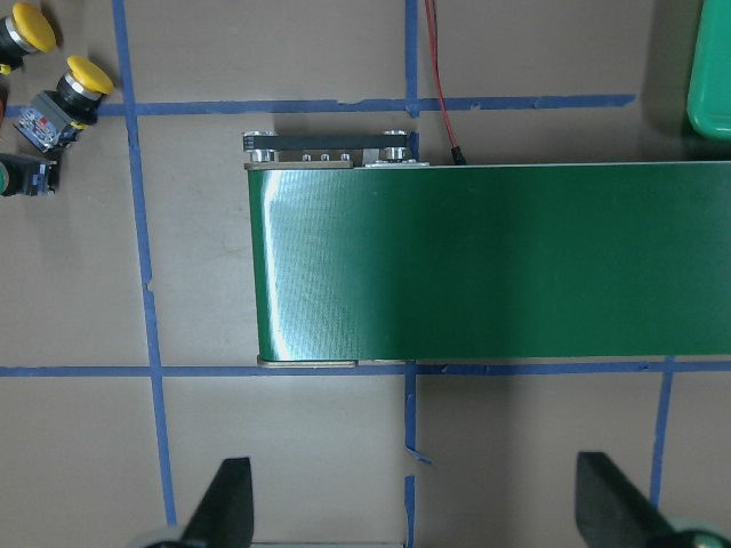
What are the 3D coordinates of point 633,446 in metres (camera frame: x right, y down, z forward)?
(0.253, 0.164, 0.507)

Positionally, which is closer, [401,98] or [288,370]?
[401,98]

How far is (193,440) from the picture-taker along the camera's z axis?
0.514 meters

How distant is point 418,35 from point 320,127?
108 mm

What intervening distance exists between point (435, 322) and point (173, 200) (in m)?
0.251

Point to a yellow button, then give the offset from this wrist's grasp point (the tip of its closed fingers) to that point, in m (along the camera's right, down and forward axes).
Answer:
(89, 77), offset (-0.231, -0.214, 0.255)

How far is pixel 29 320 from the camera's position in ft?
1.607

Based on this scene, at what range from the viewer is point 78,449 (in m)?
0.519

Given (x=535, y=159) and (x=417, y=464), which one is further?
(x=417, y=464)

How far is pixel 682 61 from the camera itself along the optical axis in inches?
16.98

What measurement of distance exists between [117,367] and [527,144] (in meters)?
0.423

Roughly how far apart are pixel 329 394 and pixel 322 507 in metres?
0.122

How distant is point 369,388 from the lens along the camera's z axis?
49.8 centimetres

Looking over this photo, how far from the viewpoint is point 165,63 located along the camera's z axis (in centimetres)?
43.9

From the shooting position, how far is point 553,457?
511 mm

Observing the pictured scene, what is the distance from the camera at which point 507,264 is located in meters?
0.398

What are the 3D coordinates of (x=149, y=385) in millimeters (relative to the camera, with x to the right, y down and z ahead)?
(-208, 104, 502)

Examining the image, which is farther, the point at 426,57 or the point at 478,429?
the point at 478,429
